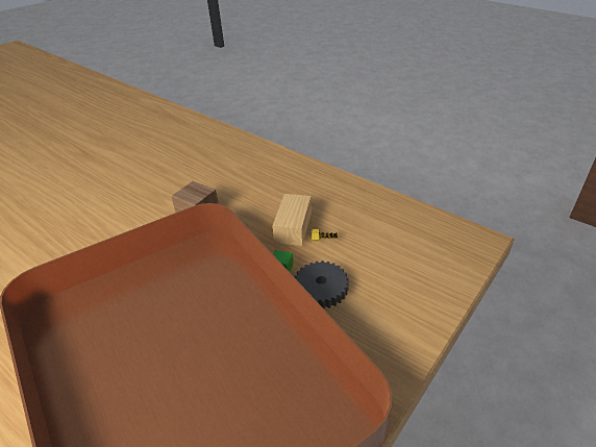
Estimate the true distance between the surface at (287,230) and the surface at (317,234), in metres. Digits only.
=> 0.04
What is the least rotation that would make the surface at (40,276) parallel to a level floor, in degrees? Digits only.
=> 90
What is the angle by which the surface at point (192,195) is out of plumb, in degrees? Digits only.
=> 90
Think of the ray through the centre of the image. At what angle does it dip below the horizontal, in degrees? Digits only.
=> 40
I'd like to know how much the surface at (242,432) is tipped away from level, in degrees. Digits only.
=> 0
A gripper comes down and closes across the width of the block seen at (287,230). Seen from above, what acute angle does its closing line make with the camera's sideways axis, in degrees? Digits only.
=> 13
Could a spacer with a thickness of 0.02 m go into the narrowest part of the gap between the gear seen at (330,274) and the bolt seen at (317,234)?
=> Yes
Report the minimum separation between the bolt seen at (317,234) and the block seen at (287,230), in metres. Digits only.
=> 0.01
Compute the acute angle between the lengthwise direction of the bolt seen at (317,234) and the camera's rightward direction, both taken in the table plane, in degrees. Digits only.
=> 5
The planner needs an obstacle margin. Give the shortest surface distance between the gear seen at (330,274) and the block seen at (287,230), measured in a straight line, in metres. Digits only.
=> 0.04
